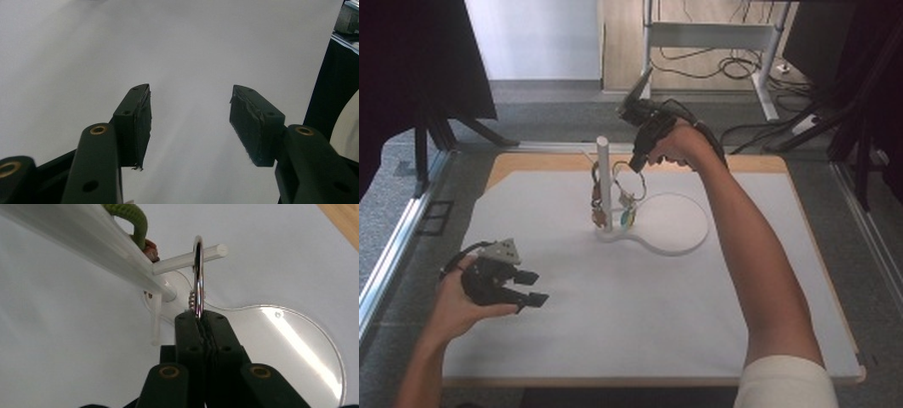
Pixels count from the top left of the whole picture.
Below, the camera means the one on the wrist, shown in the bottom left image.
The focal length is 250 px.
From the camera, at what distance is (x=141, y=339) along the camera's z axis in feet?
0.986

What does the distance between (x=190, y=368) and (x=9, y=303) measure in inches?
13.19

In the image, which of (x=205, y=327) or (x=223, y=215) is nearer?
(x=205, y=327)

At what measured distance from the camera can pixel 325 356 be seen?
10.61 inches

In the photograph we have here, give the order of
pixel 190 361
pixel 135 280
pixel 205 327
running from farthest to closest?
pixel 135 280 > pixel 205 327 > pixel 190 361

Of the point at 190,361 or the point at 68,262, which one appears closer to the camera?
the point at 190,361

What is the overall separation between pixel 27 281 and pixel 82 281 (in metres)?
0.078

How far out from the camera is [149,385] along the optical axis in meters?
0.065

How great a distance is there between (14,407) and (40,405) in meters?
0.038

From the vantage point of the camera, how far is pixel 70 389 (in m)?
0.308

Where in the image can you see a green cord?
(122, 209)

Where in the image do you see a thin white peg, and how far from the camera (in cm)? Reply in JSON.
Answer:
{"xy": [191, 259], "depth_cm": 12.8}

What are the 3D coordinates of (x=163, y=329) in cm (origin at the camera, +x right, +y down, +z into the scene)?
(-1.8, 2.8, 29.7)

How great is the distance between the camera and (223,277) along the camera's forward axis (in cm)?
29.2

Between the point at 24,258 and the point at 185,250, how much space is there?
0.695 ft

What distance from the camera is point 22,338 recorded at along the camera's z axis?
1.050 ft

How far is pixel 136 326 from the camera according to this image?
302 millimetres

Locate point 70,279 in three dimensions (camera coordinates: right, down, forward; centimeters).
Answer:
(-13.8, -3.4, 31.6)

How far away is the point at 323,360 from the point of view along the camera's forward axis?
0.884 feet
